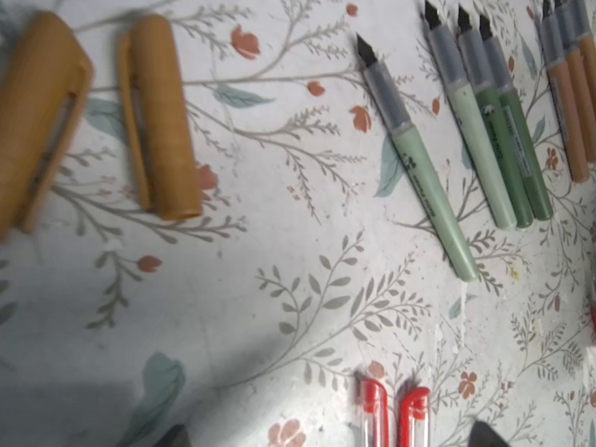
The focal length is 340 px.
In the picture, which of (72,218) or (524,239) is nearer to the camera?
(72,218)

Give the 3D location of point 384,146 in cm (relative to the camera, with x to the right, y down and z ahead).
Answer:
(4.1, -3.3, 15.9)

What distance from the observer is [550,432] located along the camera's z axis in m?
0.19

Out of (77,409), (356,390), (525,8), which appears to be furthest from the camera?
(525,8)

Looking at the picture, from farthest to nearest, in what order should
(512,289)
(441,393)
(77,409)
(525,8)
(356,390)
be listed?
(525,8), (512,289), (441,393), (356,390), (77,409)

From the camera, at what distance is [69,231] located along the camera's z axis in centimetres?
10.2

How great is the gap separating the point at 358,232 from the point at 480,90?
113mm

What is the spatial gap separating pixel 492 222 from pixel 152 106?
0.587ft

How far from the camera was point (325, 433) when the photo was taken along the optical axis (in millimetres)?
128

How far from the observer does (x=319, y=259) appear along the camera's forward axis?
0.14 meters

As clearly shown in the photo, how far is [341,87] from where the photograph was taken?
0.15m

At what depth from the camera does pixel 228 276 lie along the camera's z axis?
0.392 ft

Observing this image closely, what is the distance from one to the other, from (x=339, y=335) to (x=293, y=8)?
12.6 centimetres

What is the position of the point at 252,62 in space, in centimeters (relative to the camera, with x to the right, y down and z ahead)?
(-1.6, -5.6, 13.4)

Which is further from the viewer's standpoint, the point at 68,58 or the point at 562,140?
the point at 562,140

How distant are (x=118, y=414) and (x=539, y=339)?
0.23 m

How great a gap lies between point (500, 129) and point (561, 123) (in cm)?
9.0

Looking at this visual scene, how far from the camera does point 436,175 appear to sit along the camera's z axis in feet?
0.51

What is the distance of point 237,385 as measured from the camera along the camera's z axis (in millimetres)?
116

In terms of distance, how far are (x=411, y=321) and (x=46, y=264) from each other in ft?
0.45

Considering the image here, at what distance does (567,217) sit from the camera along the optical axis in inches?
9.00

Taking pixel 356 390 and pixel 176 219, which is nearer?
pixel 176 219

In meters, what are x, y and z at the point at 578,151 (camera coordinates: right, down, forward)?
(0.200, -0.048, 0.230)
